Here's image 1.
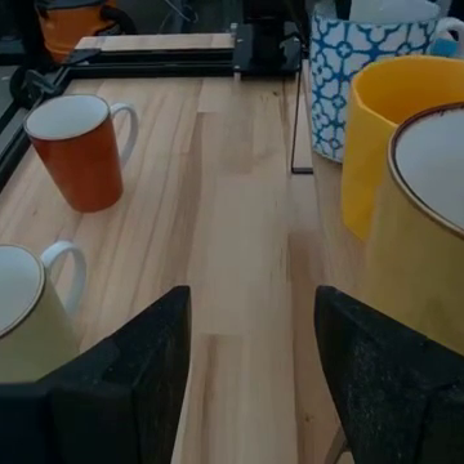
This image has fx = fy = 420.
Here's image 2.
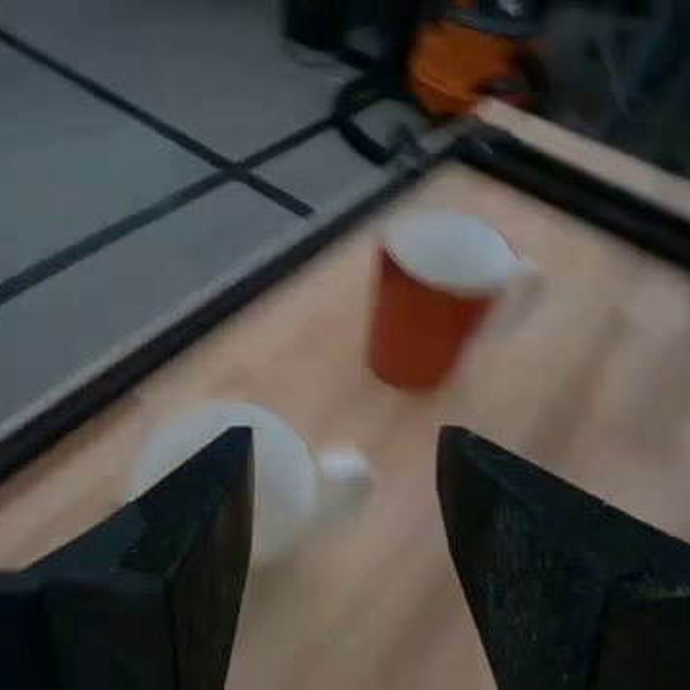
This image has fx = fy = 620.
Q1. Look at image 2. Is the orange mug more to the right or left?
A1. Right

